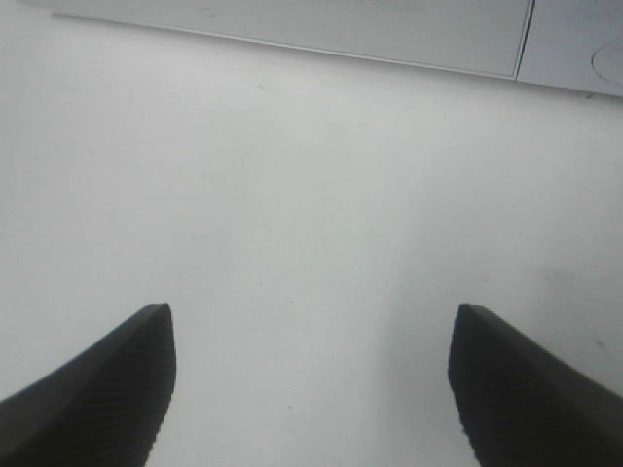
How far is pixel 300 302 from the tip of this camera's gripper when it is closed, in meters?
0.148

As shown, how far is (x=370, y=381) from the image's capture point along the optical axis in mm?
247

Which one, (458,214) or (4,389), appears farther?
(4,389)

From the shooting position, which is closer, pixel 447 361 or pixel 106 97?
pixel 447 361

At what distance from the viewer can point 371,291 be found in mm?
259

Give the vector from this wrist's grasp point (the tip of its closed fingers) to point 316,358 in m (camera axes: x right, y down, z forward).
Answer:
(0.003, 0.044, 0.137)

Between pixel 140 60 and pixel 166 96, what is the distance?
0.038 m

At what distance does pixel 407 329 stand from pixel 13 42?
36.6cm

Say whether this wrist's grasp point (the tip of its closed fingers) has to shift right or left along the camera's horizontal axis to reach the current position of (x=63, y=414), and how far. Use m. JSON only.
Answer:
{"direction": "left", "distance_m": 0.036}

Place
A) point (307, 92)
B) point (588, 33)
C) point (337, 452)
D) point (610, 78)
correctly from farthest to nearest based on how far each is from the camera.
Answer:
point (307, 92)
point (337, 452)
point (610, 78)
point (588, 33)

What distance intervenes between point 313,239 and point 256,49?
0.439 ft

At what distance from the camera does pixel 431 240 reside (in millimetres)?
257

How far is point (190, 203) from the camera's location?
0.991 ft

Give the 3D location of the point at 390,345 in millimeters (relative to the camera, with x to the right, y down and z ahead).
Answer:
(41, 67, 249)

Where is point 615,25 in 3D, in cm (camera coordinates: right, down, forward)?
(11.8, -7.3, 19.0)

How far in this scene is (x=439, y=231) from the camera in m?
0.257

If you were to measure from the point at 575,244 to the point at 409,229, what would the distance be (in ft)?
0.260

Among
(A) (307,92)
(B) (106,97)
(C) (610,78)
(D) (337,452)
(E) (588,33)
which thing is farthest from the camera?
(B) (106,97)

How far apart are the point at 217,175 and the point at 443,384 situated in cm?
17.5

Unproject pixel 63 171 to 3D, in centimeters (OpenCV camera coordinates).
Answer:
(-16.9, -3.0, 33.6)

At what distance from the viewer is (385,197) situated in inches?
10.59

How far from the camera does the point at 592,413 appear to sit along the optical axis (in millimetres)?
73

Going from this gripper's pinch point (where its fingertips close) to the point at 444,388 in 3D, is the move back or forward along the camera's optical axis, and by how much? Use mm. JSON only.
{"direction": "forward", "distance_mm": 117}

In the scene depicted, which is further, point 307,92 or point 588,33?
point 307,92

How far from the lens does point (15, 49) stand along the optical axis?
0.380 m

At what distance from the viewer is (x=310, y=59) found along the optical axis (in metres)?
0.303

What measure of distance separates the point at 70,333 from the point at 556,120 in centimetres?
30.4
